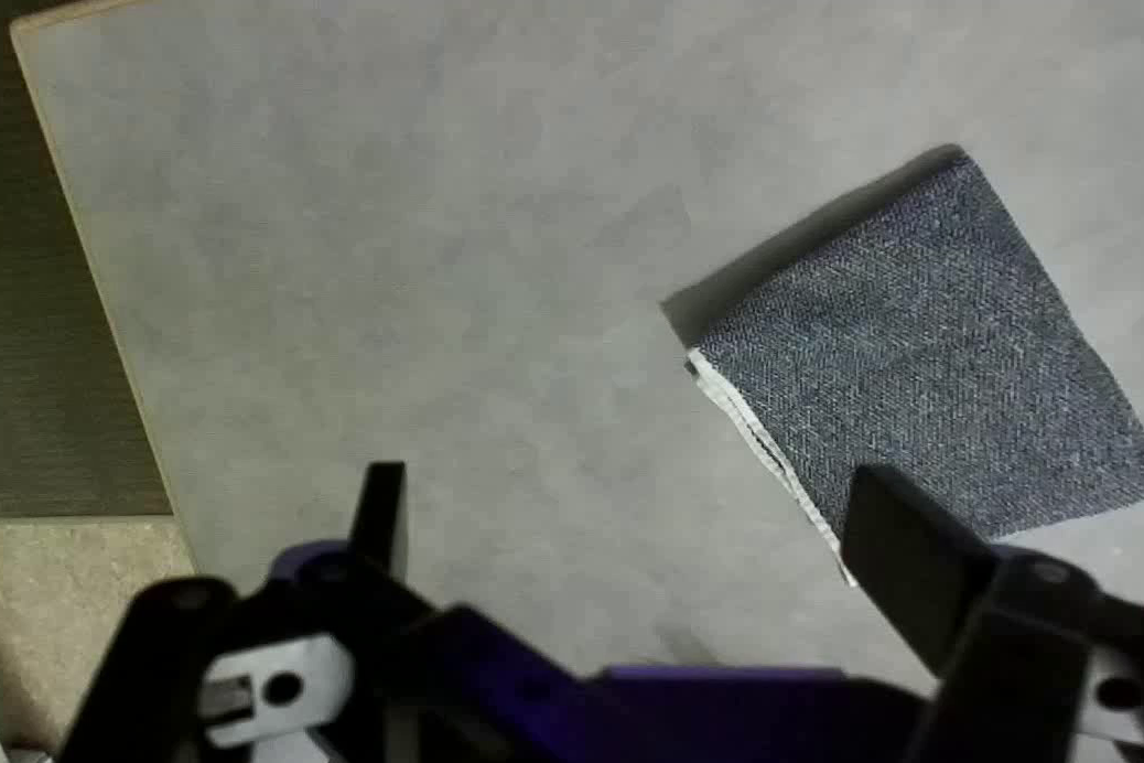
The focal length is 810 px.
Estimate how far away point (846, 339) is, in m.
0.55
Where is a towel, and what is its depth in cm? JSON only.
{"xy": [942, 354], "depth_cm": 53.7}
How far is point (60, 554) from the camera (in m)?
1.88
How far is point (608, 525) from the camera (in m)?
0.69
